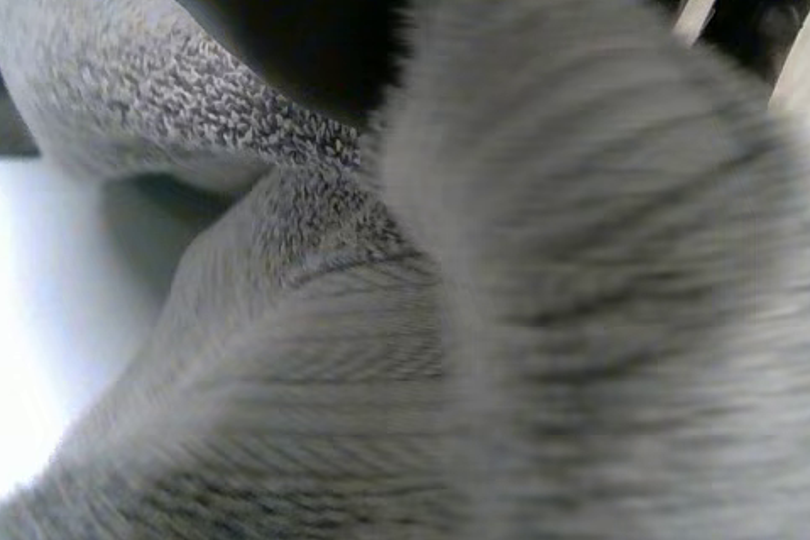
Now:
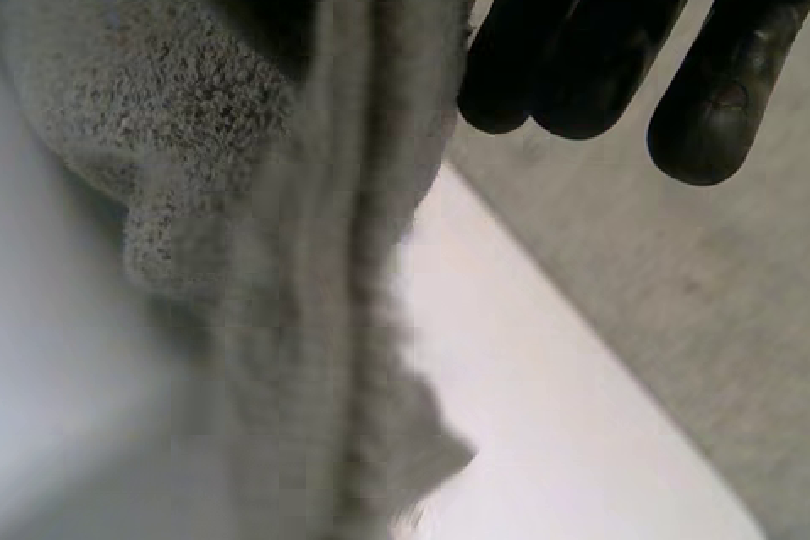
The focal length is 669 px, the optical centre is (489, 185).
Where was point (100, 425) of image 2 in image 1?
out of view
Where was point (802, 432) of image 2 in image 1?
out of view
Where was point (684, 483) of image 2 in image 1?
out of view
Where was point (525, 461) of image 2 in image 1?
out of view
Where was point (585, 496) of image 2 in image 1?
out of view
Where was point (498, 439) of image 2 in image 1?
out of view
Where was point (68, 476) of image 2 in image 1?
out of view
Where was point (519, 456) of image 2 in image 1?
out of view
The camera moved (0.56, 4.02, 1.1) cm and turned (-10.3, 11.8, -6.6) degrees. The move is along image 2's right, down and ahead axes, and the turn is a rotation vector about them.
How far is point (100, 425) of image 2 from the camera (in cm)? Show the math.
Same point in image 1: out of view, so can't triangulate
Depth by eye ≈ 26.6 cm
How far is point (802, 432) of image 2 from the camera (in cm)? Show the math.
Same point in image 1: out of view, so can't triangulate
Depth by eye ≈ 62.0 cm
